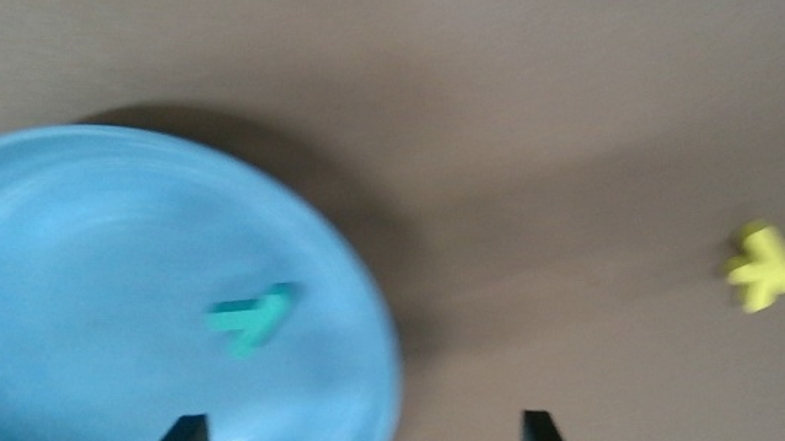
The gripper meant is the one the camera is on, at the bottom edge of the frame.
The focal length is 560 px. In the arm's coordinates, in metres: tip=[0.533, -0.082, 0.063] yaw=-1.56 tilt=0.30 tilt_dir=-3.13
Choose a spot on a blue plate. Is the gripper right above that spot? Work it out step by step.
Blue plate: pixel (109, 340)
Where the gripper would land: (375, 328)
Error right in the picture ≈ -0.110 m
Error up in the picture ≈ -0.012 m
Picture right, in the arm's axes = (cos(yaw), sin(yaw)) = (cos(-1.56), sin(-1.56)) = (0.011, -1.000)
Picture up, in the arm's axes = (-sin(yaw), cos(yaw)) = (1.000, 0.011)
Move = error right × picture right + error up × picture up = -0.110 × (0.011, -1.000) + (-0.012) × (1.000, 0.011) = (-0.013, 0.110) m
Goal = tip + move = (0.533, -0.082) + (-0.013, 0.110) = (0.520, 0.028) m
Length of the move = √((-0.013)² + 0.110²) = 0.111 m
Lined up (within 0.02 m)? 0.111 ≥ 0.02, so no
